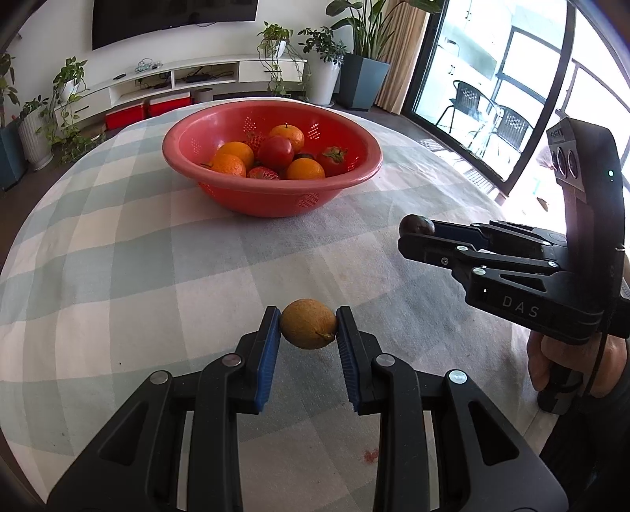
Tell me the distance from the viewpoint to the plum at (416, 226).
about 16.4cm

What is the true 3D distance from the small red stain at (369, 455) to the plum at (416, 226)?
about 15.5cm

Which one is more in the foreground, the spot at pixel (254, 407) or the small yellow-brown lemon at (309, 329)?
the spot at pixel (254, 407)

